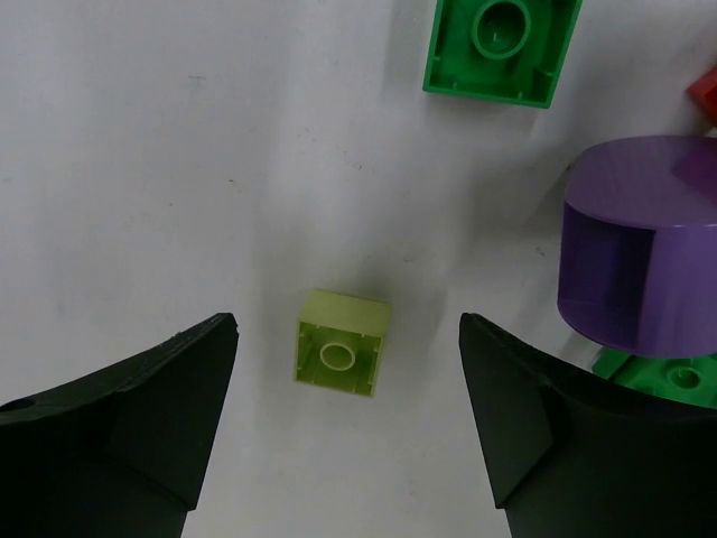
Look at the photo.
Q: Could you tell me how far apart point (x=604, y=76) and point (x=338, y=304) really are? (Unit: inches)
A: Approximately 4.4 inches.
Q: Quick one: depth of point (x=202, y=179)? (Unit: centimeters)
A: About 15.9 centimeters from the camera.
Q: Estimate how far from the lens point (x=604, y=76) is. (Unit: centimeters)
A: The depth is 12.2 centimeters.
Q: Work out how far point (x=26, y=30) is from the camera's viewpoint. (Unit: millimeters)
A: I'd say 142 millimeters.
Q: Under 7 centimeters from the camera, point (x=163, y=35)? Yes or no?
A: No.
